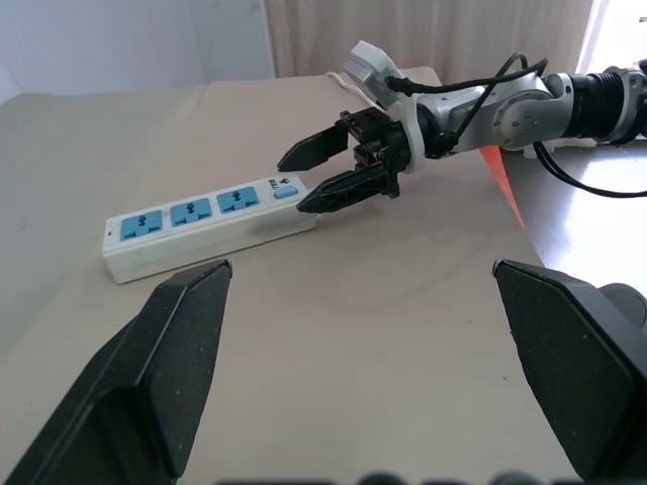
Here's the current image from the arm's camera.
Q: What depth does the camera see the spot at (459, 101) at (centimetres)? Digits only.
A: 32.7
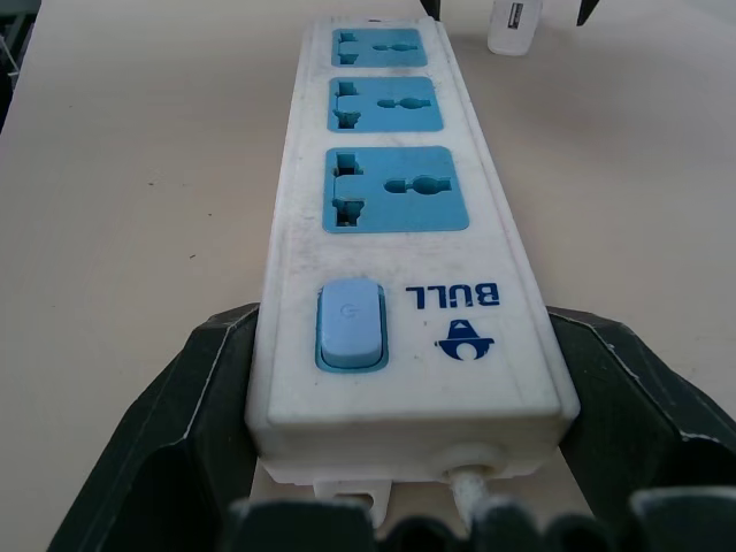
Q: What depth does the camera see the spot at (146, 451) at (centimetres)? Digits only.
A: 5.7
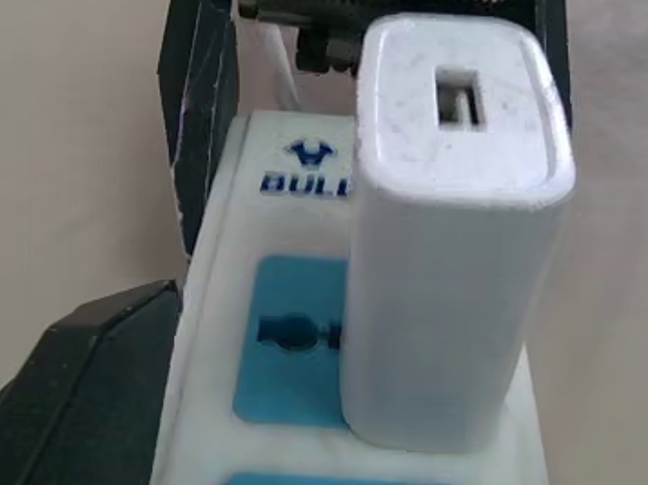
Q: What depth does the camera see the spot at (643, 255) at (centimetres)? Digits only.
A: 17.6
